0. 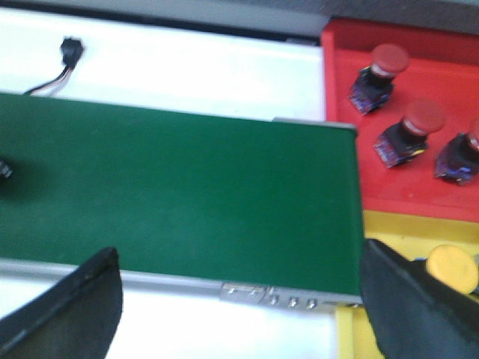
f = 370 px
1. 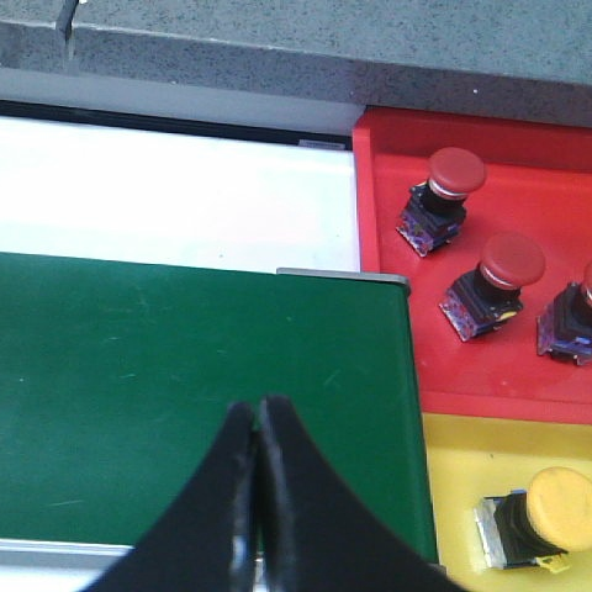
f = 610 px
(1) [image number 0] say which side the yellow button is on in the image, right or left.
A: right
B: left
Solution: A: right
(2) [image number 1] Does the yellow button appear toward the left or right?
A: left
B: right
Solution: B: right
